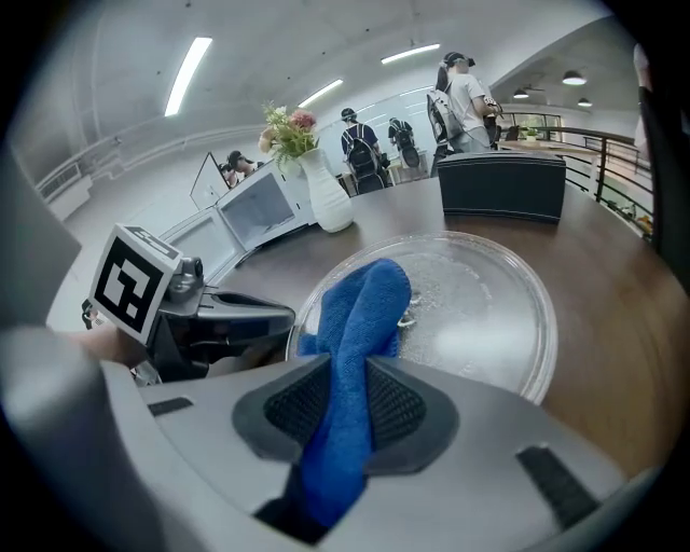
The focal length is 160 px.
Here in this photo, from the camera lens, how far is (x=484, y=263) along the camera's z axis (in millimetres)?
146

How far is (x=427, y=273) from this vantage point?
17.2 centimetres

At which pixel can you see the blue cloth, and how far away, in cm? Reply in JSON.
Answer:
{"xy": [356, 323], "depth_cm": 11.2}

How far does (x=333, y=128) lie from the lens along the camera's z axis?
3659mm

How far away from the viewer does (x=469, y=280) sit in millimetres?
140

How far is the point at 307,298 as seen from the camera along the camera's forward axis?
0.779ft

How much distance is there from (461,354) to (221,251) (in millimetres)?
737

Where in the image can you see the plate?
(507, 313)

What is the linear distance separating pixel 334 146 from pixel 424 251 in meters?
5.317

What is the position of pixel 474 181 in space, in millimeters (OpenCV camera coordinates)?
(204, -151, 199)

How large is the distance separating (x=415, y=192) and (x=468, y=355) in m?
0.494

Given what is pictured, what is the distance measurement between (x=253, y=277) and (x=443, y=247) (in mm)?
440

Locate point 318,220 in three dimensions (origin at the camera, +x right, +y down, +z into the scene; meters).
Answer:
(-0.075, -0.143, 0.404)

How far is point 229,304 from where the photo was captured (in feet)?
0.467

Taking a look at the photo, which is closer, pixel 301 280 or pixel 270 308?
pixel 270 308

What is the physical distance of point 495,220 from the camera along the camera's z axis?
201 mm

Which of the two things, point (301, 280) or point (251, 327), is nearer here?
point (251, 327)

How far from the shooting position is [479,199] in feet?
0.697
